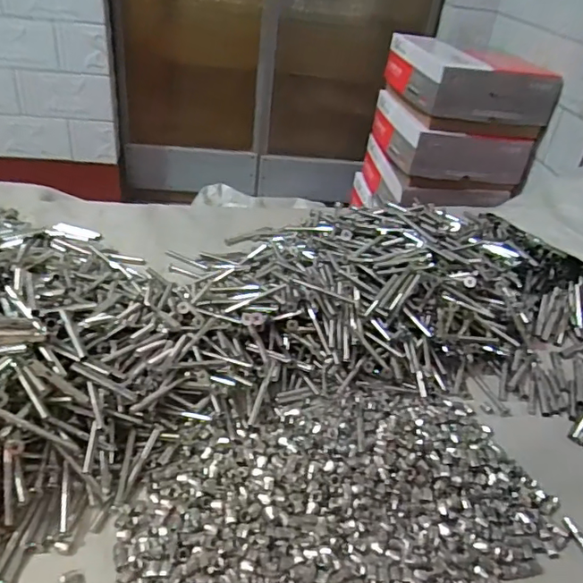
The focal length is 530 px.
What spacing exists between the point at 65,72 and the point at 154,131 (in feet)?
0.947

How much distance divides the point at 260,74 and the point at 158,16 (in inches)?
12.61

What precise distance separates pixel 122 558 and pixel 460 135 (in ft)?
3.675

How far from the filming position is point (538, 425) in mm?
565

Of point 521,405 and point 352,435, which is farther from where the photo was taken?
point 521,405

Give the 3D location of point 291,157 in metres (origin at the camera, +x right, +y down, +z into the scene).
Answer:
(-0.001, -0.431, 1.714)

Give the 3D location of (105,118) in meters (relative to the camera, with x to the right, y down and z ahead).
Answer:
(-0.531, -0.495, 1.520)

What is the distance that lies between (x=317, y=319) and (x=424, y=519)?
240 mm

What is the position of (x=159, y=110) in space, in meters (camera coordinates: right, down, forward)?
(-0.400, -0.549, 1.609)

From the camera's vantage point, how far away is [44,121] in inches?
59.19

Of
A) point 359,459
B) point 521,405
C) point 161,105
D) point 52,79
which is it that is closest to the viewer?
point 359,459

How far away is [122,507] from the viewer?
1.484ft

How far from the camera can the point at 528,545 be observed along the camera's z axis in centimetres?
44.8

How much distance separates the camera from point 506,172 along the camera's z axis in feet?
4.205

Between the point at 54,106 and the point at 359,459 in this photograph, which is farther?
the point at 54,106

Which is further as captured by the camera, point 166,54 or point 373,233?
point 166,54

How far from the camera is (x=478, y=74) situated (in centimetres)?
115.3

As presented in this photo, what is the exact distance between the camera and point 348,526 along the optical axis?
1.487 ft

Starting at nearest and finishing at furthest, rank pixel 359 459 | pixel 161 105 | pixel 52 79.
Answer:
pixel 359 459
pixel 52 79
pixel 161 105

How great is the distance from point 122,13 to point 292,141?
1.965 ft

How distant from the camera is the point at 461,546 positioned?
1.444 feet

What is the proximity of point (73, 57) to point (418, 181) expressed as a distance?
0.974 m

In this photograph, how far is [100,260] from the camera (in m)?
0.728
